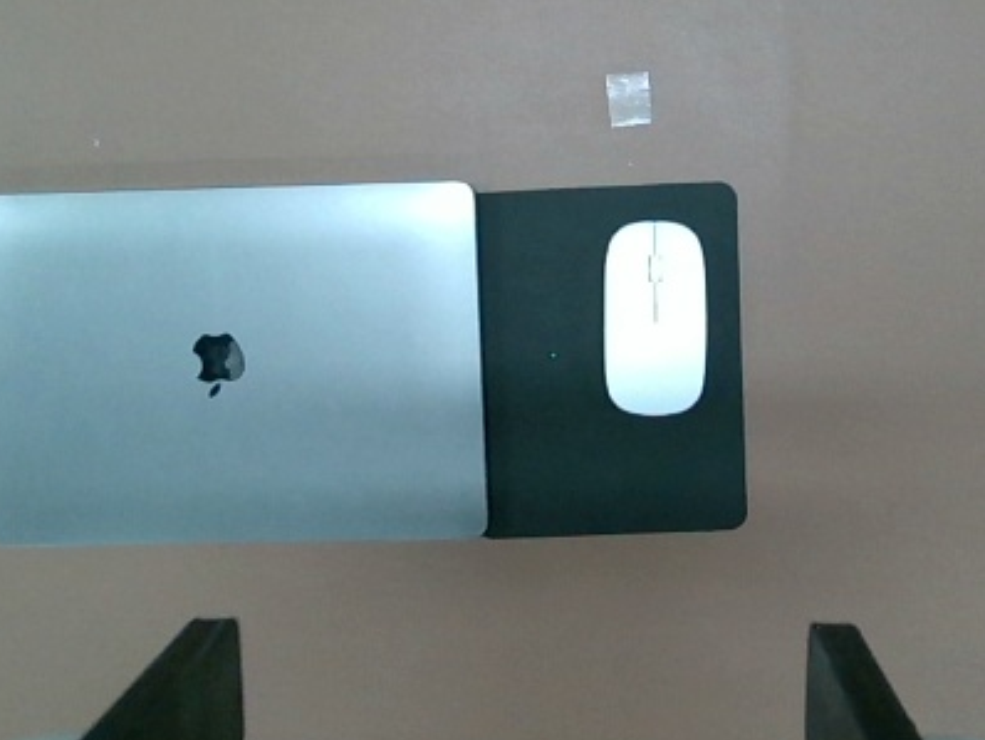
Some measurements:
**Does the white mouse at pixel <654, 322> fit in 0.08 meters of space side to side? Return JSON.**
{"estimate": true}

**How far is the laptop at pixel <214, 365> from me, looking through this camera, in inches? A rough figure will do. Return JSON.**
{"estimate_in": 22}

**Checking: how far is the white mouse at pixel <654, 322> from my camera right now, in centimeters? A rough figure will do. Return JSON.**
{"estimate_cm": 56}

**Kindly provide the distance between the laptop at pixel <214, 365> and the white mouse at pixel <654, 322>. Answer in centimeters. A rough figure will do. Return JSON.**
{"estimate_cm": 26}

